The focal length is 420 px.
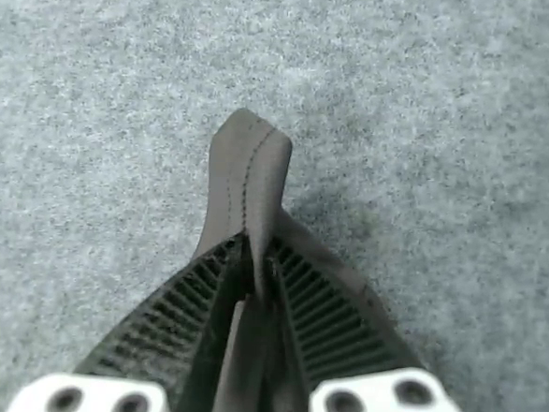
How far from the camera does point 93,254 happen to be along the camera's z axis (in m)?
0.162

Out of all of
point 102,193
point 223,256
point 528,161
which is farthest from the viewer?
point 102,193

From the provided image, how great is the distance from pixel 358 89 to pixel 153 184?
3.37 inches

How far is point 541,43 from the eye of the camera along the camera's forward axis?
0.151 metres

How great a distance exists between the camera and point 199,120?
0.542 feet

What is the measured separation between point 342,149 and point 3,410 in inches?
6.24

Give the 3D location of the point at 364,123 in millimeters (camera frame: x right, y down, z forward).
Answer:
(33, -30, 155)

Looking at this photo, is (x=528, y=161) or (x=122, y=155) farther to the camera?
(x=122, y=155)

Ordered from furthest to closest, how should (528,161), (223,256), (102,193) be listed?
1. (102,193)
2. (528,161)
3. (223,256)

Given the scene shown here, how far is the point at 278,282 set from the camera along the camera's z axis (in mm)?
113

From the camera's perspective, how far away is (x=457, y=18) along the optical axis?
6.15 inches

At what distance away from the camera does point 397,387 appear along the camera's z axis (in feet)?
0.255

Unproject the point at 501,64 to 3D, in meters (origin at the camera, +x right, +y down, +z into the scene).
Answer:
(0.080, -0.050, 0.151)

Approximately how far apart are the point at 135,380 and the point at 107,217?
0.320 feet

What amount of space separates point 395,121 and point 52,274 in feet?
0.464

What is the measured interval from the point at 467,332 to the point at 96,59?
0.573 feet

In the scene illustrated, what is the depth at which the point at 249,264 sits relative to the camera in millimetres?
129

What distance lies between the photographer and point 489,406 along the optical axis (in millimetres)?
135

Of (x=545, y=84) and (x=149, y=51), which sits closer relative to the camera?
(x=545, y=84)

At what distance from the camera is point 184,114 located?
16.7 centimetres

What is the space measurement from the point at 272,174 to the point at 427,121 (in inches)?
2.54

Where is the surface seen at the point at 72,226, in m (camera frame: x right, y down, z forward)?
(-0.079, 0.008, 0.166)
